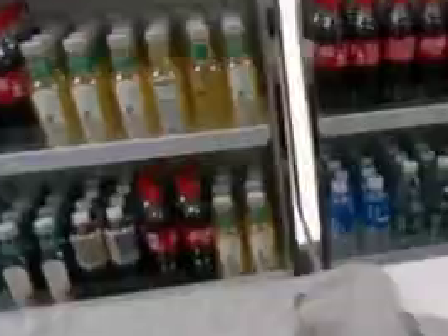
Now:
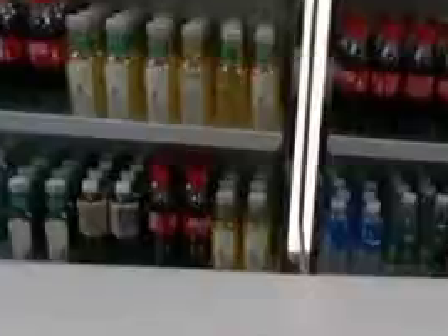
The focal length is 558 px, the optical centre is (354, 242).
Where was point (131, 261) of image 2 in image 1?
[138, 286]
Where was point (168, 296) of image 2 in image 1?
[211, 326]
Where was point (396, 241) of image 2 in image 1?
[404, 212]
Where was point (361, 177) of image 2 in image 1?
[356, 154]
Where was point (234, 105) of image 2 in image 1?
[213, 104]
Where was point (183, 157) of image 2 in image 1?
[171, 169]
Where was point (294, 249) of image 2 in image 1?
[303, 240]
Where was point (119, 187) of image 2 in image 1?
[111, 213]
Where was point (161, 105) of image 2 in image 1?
[138, 119]
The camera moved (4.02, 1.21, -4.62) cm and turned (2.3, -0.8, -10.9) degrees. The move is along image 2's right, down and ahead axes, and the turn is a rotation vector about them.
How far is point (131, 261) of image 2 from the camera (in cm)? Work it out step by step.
In image 1: (138, 286)
Lens distortion: small
With the camera's turn undone = (138, 286) rotated by (-2.3, 0.8, 10.9) degrees = (140, 267)
Shift in x = 140 - 131 = 9 px, too small to triangulate
Depth: about 123.5 cm
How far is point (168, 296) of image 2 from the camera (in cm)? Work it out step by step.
In image 1: (211, 326)
Lens distortion: small
With the camera's turn undone = (211, 326) rotated by (-2.3, 0.8, 10.9) degrees = (203, 321)
Shift in x = 203 - 168 = 35 px
Pixels from centre = 203 - 354 = -151 px
Depth = (focal length * move right - pixels from centre * move ahead) / shift = (558 * 4.02 - (-151) * (-4.62)) / 35 = (2243.16 - 697.62) / 35 = 1545.54 / 35 = 44.2 cm
